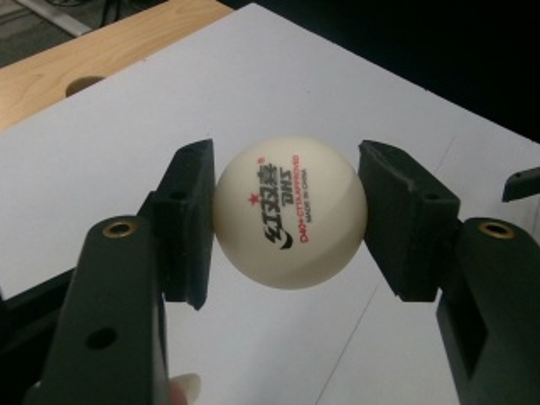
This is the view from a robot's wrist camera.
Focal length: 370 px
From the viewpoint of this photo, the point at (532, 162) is 38.1 centimetres away.
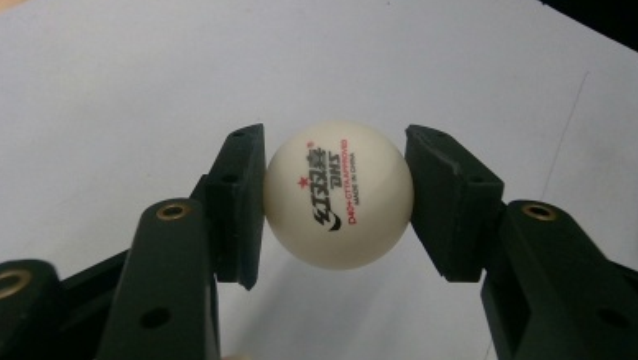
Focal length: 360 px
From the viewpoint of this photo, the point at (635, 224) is 20.8 centimetres away.
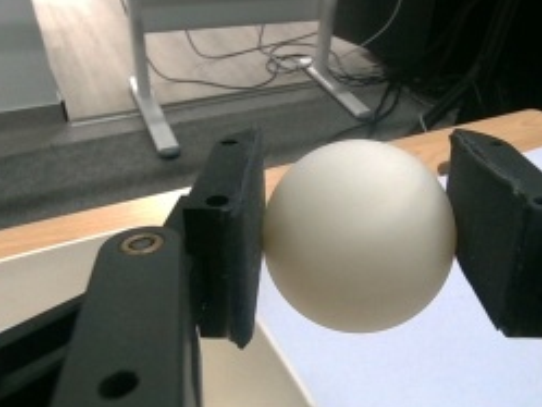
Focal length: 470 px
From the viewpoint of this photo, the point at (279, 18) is 193.7 centimetres away.
